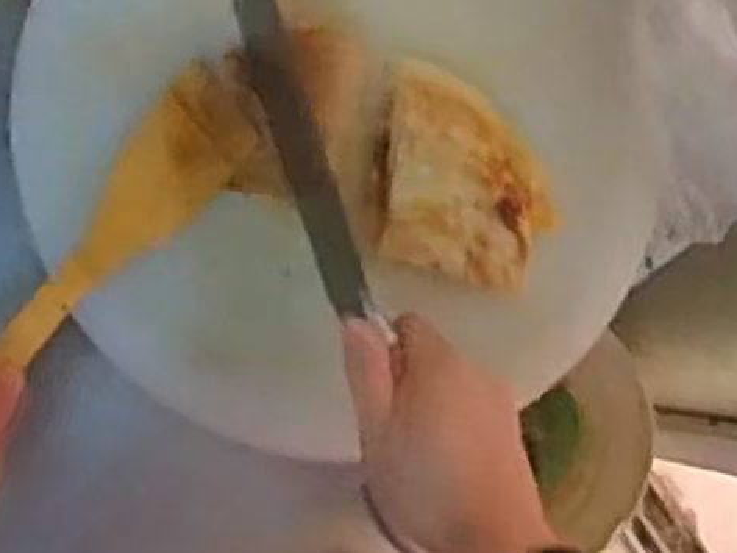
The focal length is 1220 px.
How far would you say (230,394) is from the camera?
2.205ft

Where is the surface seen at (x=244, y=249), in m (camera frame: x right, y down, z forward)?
(-0.069, -0.016, 0.673)

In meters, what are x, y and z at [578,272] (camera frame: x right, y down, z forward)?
(0.122, -0.003, 0.721)

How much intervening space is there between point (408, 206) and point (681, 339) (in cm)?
52.7

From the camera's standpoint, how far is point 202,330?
2.181 ft

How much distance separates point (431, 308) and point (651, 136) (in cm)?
16.4

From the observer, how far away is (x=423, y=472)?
56.4 centimetres

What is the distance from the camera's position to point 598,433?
1.317 m

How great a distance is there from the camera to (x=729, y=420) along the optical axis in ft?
3.705

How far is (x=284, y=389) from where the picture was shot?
682 mm

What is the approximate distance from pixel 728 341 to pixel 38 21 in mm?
654

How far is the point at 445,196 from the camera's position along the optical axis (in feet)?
2.260

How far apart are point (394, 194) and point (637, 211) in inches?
5.88

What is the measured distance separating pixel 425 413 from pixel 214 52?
23.8 centimetres

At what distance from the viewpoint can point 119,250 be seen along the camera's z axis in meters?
0.641

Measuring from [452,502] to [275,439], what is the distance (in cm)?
15.1

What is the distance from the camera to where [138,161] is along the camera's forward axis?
648 millimetres

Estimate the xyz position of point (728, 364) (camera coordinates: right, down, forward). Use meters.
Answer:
(0.308, 0.075, 1.066)
